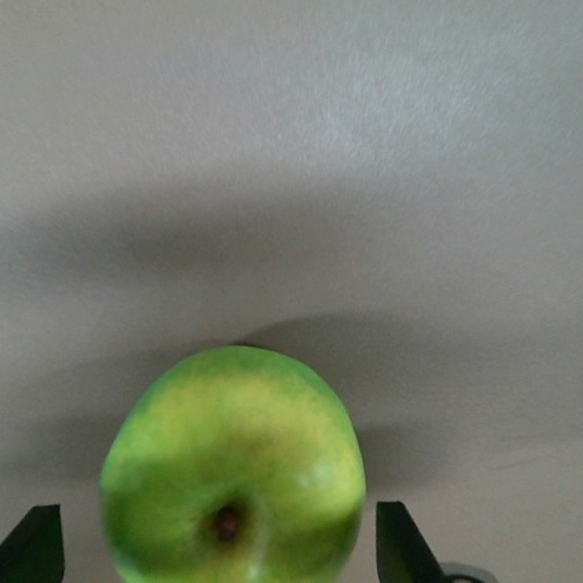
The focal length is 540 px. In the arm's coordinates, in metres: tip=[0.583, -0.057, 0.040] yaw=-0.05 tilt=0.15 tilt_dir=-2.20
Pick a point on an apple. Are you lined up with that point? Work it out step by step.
Apple: at (232, 506)
Where the gripper would land: (219, 513)
Error right in the image ≈ 0.006 m
Error up in the image ≈ 0.015 m
Image right, in the arm's axes = (cos(yaw), sin(yaw)) = (cos(-0.05), sin(-0.05)) = (0.999, -0.050)
Image up, in the arm's axes = (-sin(yaw), cos(yaw)) = (0.050, 0.999)
Move = error right × image right + error up × image up = 0.006 × (0.999, -0.050) + 0.015 × (0.050, 0.999) = (0.007, 0.015) m
Goal = tip + move = (0.583, -0.057) + (0.007, 0.015) = (0.590, -0.042) m
Length of the move = √(0.007² + 0.015²) = 0.017 m
Lined up (within 0.02 m)? 0.017 < 0.02, so yes
